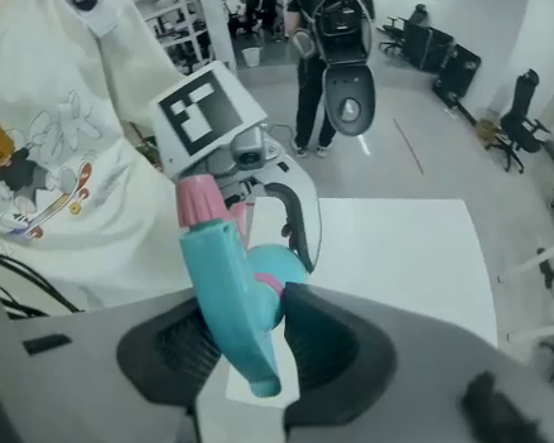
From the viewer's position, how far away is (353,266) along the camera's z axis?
0.55 meters

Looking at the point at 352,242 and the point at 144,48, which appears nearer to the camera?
the point at 144,48

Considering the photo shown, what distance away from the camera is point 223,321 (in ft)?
0.25

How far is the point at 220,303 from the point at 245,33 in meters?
5.79

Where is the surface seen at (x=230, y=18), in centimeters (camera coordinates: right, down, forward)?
(-103.2, -488.5, 297.5)

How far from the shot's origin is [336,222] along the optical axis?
1.999 feet

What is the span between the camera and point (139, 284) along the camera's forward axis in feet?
0.76

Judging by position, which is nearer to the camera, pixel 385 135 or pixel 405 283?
pixel 405 283

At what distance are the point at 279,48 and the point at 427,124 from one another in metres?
3.03

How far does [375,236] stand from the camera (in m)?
0.58

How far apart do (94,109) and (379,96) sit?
319.2 cm

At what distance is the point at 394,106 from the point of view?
2127 mm

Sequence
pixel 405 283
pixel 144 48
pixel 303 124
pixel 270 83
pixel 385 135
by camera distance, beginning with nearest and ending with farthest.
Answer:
pixel 144 48 < pixel 405 283 < pixel 303 124 < pixel 385 135 < pixel 270 83

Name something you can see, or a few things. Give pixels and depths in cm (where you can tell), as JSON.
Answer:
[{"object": "backpack", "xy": [336, 34]}, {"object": "pink nozzle", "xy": [200, 203], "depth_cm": 5.9}, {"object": "bottle", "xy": [289, 270]}]

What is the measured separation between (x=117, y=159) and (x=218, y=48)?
297.1cm

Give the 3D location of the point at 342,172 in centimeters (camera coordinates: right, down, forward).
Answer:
(61.4, -44.3, 169.1)

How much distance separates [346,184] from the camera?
1.63 m

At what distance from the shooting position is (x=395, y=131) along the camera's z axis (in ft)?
6.24
